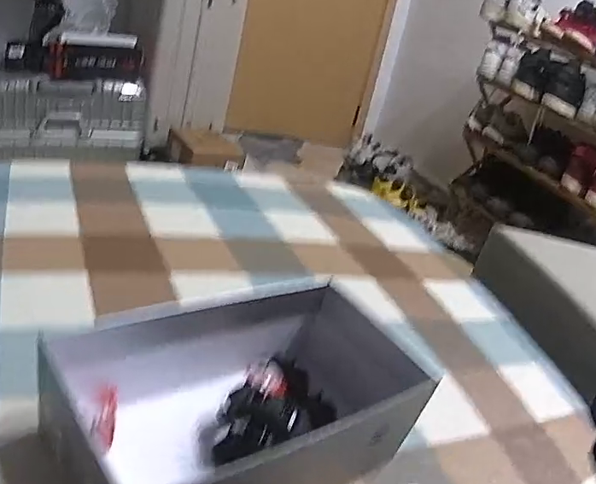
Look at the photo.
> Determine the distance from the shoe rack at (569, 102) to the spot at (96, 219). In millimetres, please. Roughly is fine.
About 1451 mm
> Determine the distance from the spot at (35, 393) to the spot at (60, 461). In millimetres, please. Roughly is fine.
About 60 mm
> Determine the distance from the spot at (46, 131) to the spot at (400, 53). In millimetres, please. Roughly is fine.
About 1810 mm
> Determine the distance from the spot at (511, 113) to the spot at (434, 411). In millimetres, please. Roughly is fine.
About 1598 mm
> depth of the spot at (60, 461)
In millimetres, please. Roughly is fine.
About 205 mm
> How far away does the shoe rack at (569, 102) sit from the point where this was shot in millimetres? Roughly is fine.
About 1398 mm
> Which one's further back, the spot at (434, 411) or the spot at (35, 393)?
The spot at (434, 411)
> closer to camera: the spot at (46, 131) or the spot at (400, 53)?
The spot at (46, 131)
